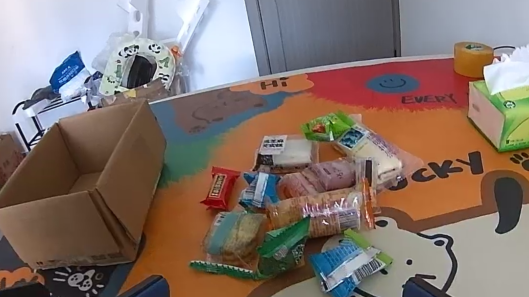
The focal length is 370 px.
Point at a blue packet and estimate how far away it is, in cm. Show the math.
Location: (261, 192)
Edge pixels: (244, 190), (276, 191)
Span in the image = √((276 − 244)² + (191 − 190)²) = 32 px
Real span ≈ 3.4 cm
Depth = focal length × real span ÷ span in the image = 370 × 3.4 ÷ 32 = 39.3 cm
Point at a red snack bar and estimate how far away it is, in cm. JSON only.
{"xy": [223, 179], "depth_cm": 41.4}
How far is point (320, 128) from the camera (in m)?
0.434
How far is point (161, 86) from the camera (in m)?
1.750
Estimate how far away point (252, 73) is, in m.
2.071
